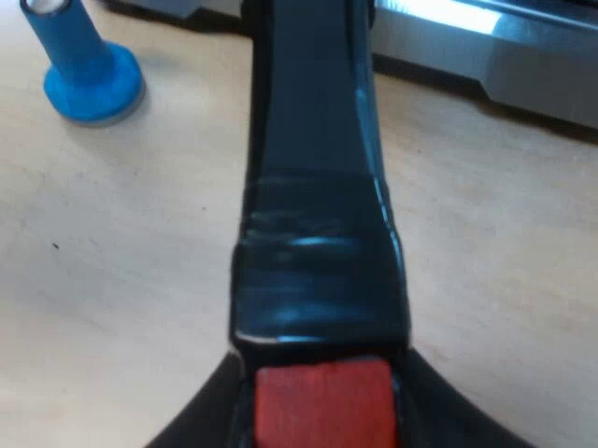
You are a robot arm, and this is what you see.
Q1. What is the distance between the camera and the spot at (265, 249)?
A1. ~8.7 centimeters

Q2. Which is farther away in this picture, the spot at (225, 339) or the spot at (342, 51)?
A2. the spot at (225, 339)

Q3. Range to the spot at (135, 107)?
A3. ~31.2 centimeters

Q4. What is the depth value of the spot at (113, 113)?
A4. ~30.0 centimeters

